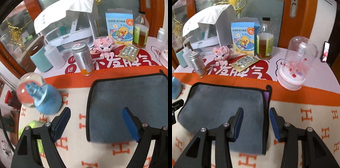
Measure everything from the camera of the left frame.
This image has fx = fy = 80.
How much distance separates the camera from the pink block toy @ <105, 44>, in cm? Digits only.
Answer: 27.1
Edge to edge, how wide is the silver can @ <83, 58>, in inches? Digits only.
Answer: 2.0
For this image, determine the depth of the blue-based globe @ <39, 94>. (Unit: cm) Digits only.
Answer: 18.0
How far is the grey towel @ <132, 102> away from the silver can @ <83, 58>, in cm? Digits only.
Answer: 19.0
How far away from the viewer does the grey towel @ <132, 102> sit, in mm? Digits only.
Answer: 202
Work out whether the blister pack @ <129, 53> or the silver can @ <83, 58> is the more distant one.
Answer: blister pack
